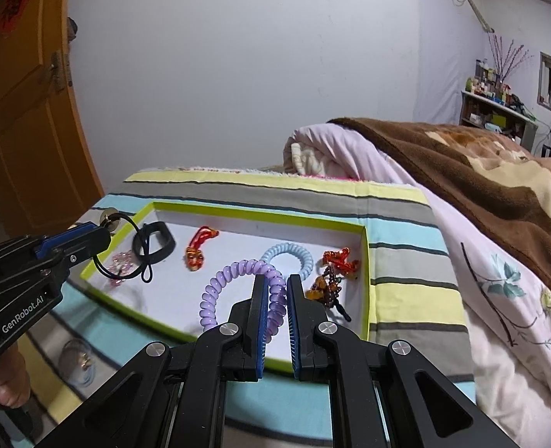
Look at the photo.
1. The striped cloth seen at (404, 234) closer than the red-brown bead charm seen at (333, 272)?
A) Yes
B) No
B) No
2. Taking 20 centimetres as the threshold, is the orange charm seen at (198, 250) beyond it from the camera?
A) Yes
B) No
A) Yes
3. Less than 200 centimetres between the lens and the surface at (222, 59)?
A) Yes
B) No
A) Yes
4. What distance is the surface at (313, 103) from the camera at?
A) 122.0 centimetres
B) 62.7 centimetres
A) 122.0 centimetres
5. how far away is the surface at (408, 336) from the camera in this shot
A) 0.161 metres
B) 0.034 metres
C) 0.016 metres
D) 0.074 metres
A) 0.161 metres
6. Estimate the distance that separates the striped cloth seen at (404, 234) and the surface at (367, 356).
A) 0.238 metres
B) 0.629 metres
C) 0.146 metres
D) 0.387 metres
A) 0.238 metres
